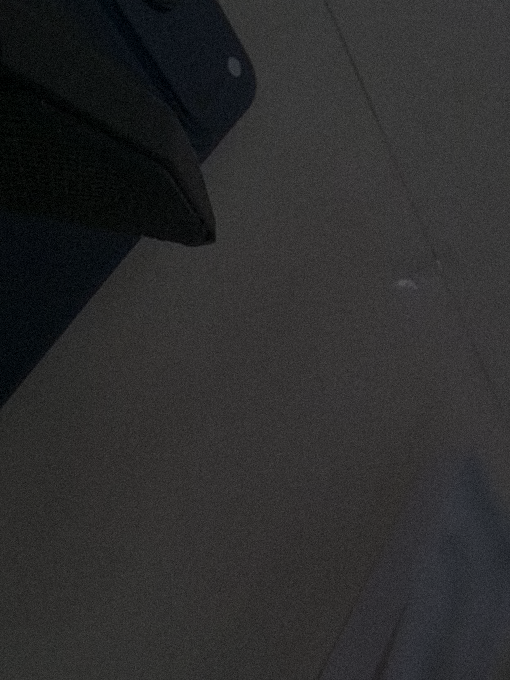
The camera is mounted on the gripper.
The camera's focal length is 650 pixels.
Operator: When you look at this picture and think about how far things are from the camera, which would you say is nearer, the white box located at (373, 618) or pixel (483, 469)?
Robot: The white box located at (373, 618).
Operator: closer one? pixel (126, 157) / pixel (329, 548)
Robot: Pixel (126, 157).
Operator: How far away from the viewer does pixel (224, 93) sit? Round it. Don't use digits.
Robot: Twenty-one centimetres.
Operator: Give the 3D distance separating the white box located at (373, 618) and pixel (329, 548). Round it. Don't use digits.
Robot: Three centimetres.
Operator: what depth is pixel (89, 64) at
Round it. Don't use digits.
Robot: Seven centimetres.
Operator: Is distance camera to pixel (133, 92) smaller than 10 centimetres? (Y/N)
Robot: Y.
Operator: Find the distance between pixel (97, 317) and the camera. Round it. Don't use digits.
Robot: Eighteen centimetres.
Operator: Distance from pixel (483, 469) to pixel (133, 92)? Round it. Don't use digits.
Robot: Twenty-eight centimetres.
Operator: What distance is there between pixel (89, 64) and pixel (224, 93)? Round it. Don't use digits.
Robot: Sixteen centimetres.
